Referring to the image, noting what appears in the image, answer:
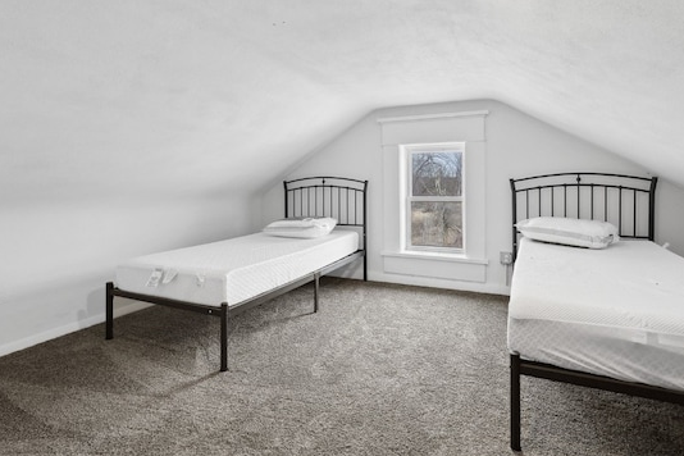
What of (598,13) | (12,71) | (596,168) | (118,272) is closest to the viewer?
(598,13)

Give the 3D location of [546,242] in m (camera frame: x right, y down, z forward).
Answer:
(1.60, 0.11, 3.27)

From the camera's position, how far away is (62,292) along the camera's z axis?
9.73ft

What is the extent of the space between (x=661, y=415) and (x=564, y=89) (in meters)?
1.71

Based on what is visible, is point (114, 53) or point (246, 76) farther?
point (246, 76)

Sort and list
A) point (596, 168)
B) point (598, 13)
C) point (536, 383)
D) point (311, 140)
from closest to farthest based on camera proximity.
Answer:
point (598, 13), point (536, 383), point (596, 168), point (311, 140)

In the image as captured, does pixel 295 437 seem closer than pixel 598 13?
No

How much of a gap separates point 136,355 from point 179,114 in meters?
1.56

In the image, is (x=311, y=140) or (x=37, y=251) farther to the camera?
(x=311, y=140)

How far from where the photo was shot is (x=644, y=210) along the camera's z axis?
11.4 ft

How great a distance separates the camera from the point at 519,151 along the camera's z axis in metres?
3.84

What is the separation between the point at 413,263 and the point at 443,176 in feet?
3.18

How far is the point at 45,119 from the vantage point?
6.75 ft

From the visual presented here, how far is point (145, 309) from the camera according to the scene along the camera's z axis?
358 cm

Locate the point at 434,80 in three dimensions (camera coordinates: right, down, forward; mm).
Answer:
(722, -1155, 3169)

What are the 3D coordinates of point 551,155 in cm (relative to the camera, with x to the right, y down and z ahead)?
(189, -66, 372)

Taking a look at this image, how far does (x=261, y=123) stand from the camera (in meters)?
3.28

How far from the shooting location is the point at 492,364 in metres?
2.51

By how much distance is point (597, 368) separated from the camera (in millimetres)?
1599

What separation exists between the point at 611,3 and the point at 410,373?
1.95 m

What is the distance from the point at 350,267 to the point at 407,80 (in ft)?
7.36

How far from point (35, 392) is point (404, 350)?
6.81ft

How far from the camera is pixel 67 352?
264cm
